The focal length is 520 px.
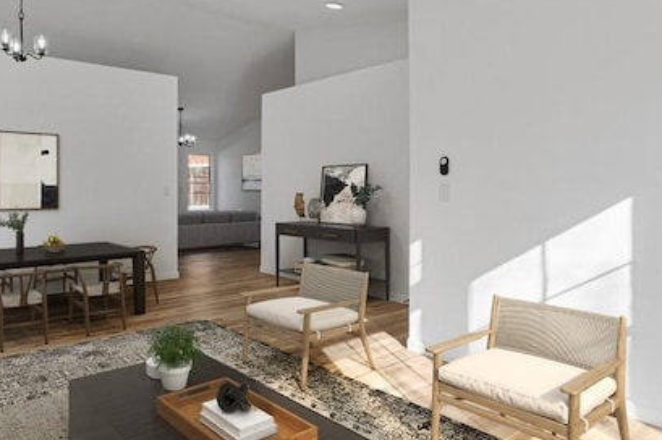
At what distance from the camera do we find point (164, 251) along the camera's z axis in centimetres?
700

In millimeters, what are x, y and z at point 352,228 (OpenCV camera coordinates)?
(218, 100, 6091)

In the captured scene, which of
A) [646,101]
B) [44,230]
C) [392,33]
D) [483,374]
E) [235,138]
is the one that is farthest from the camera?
[235,138]

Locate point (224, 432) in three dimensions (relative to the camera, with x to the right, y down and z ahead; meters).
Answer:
(-0.40, 0.79, 1.91)

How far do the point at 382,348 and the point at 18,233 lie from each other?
3556mm

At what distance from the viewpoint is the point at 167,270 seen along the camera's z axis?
708 cm

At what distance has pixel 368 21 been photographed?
7299 mm

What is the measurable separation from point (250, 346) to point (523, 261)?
2161 millimetres

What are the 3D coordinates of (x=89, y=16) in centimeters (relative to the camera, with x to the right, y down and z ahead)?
(-321, -271, 652)

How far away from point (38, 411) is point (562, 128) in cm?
357

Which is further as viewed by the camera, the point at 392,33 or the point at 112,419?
the point at 392,33

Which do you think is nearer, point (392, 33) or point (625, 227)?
point (625, 227)

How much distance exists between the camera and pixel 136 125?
21.8ft

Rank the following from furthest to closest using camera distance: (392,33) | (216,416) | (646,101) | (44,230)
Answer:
(392,33), (44,230), (646,101), (216,416)

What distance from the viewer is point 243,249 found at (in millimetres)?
10828

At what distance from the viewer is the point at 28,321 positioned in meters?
4.68

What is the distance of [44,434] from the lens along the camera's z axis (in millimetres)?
2607

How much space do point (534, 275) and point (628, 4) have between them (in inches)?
65.7

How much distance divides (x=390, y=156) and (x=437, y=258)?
7.67 ft

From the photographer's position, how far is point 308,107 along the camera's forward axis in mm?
7166

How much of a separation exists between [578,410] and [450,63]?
257 centimetres

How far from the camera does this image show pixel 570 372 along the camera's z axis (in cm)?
262

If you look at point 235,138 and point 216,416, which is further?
point 235,138
